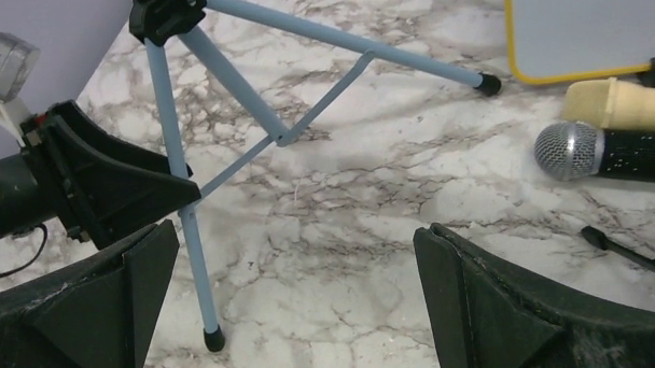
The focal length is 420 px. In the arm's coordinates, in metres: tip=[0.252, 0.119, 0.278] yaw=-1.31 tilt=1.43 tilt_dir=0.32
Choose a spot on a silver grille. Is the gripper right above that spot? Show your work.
Silver grille: pixel (569, 147)
Spot straight below the gripper: (430, 348)
Offset right in the picture ≈ 0.139 m
Offset up in the picture ≈ 0.133 m
Picture right, in the arm's axes = (cos(yaw), sin(yaw)) = (cos(-1.31), sin(-1.31)) = (0.258, -0.966)
Picture up, in the arm's axes = (-sin(yaw), cos(yaw)) = (0.966, 0.258)
Move = offset right · picture right + offset up · picture up = 0.139 · (0.258, -0.966) + 0.133 · (0.966, 0.258) = (0.164, -0.100) m
Target = tip + move = (0.252, 0.119) + (0.164, -0.100) = (0.416, 0.019) m
Distance to move = √(0.164² + (-0.100)²) = 0.192 m
Lined up (within 0.02 m)? 0.192 ≥ 0.02, so no
